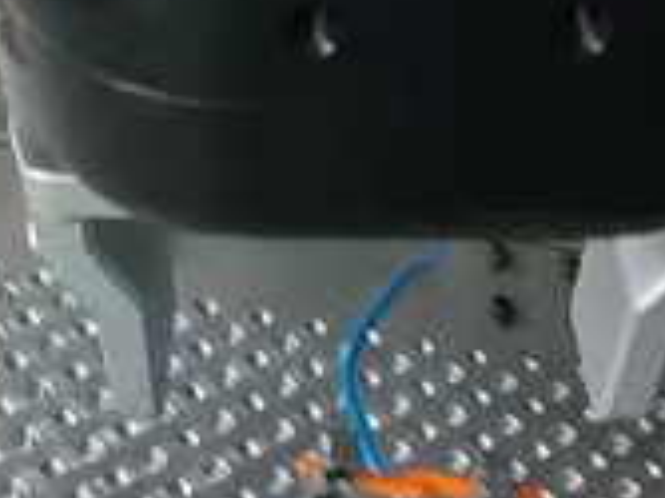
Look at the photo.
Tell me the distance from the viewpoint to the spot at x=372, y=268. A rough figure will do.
47 centimetres.
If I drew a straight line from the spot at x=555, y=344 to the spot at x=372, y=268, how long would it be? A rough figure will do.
7 centimetres.
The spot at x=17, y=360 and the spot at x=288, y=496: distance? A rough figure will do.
10 centimetres.
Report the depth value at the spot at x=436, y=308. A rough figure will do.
46 centimetres.
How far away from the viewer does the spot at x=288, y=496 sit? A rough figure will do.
38 centimetres.
